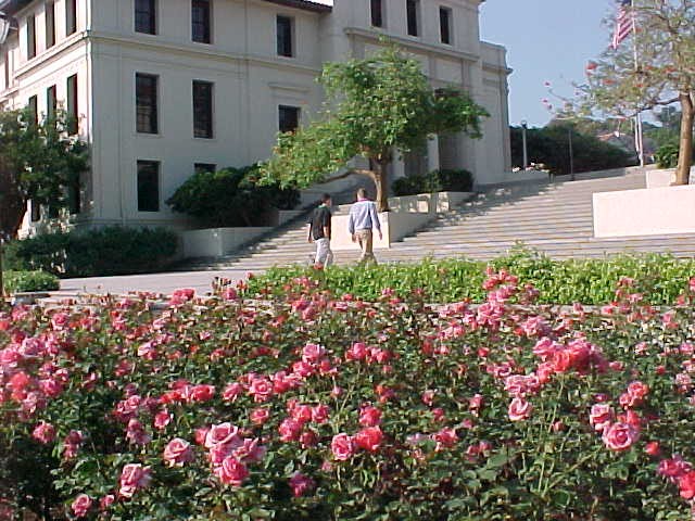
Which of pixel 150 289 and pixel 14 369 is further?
pixel 150 289

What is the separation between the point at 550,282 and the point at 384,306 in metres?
6.12

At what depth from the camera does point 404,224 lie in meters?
22.6

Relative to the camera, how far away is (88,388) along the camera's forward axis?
330 centimetres

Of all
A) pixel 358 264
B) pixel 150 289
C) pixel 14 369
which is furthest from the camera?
pixel 150 289

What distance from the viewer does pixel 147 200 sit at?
2672 cm

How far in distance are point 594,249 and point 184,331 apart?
13289 mm

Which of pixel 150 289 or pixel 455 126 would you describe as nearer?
pixel 150 289

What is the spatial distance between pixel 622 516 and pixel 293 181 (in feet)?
74.4

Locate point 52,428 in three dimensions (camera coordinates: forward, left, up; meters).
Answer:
(2.81, 1.07, -0.61)

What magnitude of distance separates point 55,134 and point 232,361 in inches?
919

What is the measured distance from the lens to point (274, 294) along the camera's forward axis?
5465 mm

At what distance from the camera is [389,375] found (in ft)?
11.0

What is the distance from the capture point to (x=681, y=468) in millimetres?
2107

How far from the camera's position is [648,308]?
4316 millimetres

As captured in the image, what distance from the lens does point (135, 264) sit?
24297 millimetres

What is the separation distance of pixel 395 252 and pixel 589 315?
16.2 meters

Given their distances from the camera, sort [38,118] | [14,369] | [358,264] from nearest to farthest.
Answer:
[14,369] < [358,264] < [38,118]

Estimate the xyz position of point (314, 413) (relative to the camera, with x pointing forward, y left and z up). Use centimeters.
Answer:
(251, 11, -50)

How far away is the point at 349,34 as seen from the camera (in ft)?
100

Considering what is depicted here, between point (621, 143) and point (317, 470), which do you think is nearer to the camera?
point (317, 470)

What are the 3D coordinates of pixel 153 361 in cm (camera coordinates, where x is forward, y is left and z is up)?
(371, 93, -49)

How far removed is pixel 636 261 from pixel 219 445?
9138 mm
